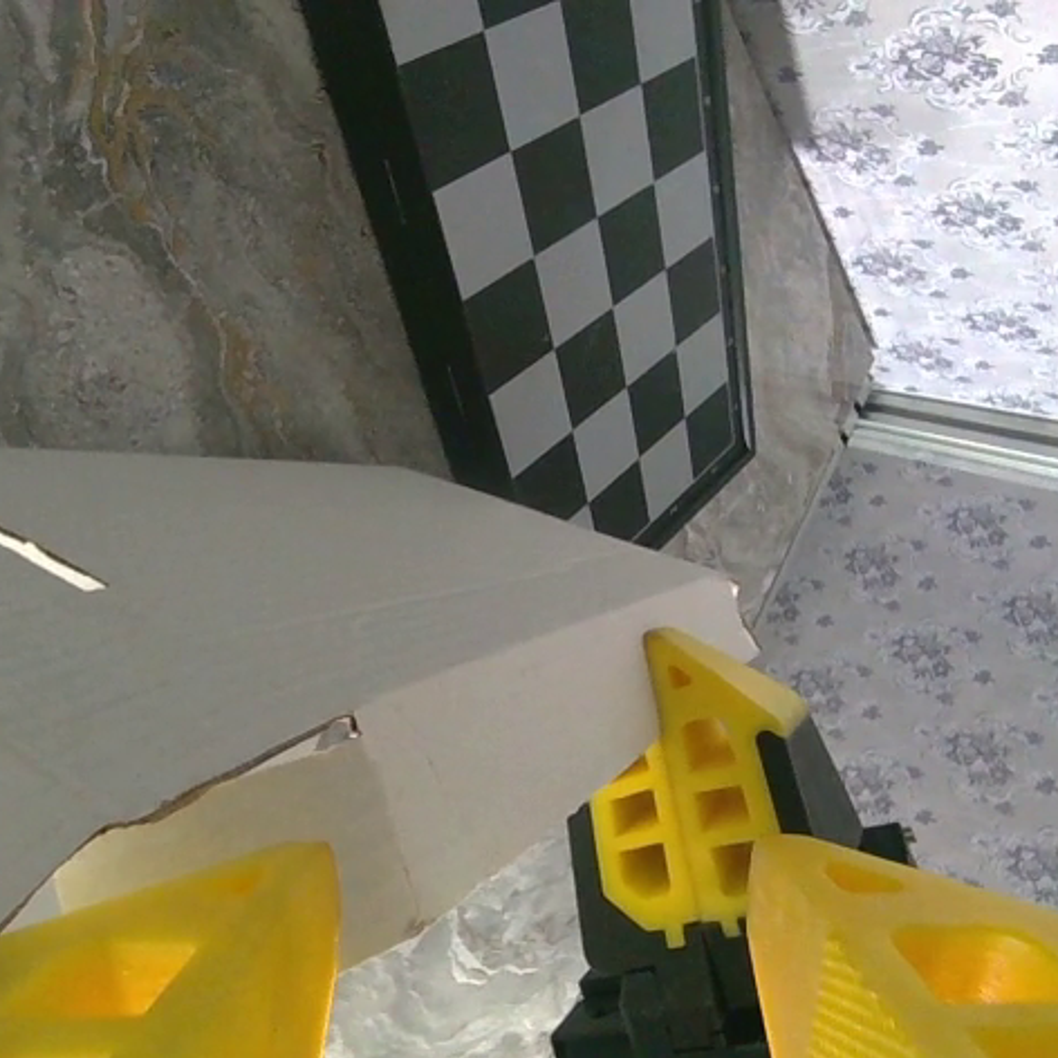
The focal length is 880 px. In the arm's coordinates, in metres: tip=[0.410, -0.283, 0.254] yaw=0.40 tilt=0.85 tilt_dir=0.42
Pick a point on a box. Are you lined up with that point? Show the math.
Box: at (236, 653)
Going straight down, the gripper lands at: (266, 697)
Error right in the image ≈ 0.006 m, after correcting for the viewing angle (in raw pixels, the point is left of the landing spot)
Error up in the image ≈ -0.002 m
Image right, in the arm's axes = (cos(yaw), sin(yaw)) = (cos(0.40), sin(0.40)) = (0.921, 0.389)
Image up, in the arm's axes = (-sin(yaw), cos(yaw)) = (-0.389, 0.921)
Move = error right * image right + error up * image up = 0.006 * (0.921, 0.389) + (-0.002) * (-0.389, 0.921) = (0.006, 0.000) m
Target = tip + move = (0.410, -0.283) + (0.006, 0.000) = (0.416, -0.283) m
Distance to move = sqrt(0.006^2 + 0.000^2) = 0.006 m
Lined up (within 0.02 m)? 0.006 < 0.02, so yes
